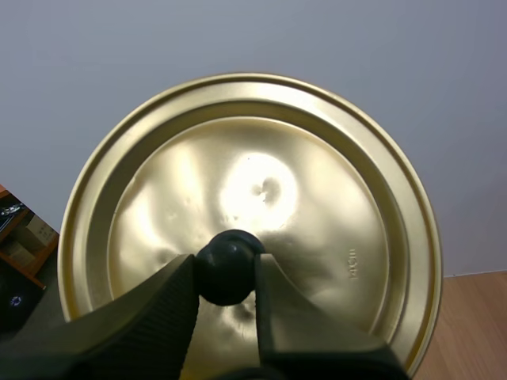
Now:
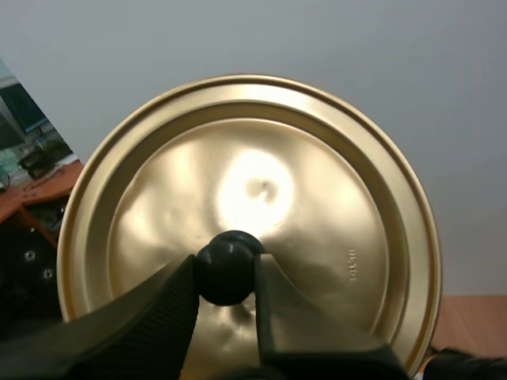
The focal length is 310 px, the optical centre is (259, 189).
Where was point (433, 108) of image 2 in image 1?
[406, 93]
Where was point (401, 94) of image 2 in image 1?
[370, 79]
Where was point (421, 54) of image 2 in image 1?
[392, 31]
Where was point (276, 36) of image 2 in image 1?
[217, 14]
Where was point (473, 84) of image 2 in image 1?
[448, 64]
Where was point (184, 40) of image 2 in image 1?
[101, 22]
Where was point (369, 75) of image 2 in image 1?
[333, 58]
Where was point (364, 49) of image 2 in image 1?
[325, 27]
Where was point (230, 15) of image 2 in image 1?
out of view
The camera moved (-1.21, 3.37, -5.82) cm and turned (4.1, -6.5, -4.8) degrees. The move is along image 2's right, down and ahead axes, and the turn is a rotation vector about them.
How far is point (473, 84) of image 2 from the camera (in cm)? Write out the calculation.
Match in image 1: (448, 64)
Lens distortion: small
Without the rotation = (448, 64) rotated by (-4.1, 6.5, 4.8) degrees = (504, 99)
Disparity in x = 504 − 473 = 31 px
Pixels from centre = 504 − 259 = 245 px
Depth = (focal length × move right − pixels from centre × move ahead) / disparity = (310 × (-1.21) − 245 × (-5.82)) / 31 = (-375.1 − (-1425.9)) / 31 = 1050.8 / 31 = 33.9 cm
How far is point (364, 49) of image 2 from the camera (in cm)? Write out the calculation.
Match in image 1: (325, 27)
Lens distortion: small
Without the rotation = (325, 27) rotated by (-4.1, 6.5, 4.8) degrees = (372, 57)
Disparity in x = 372 − 364 = 8 px, too small to triangulate
Estimated depth ≈ 34.0 cm
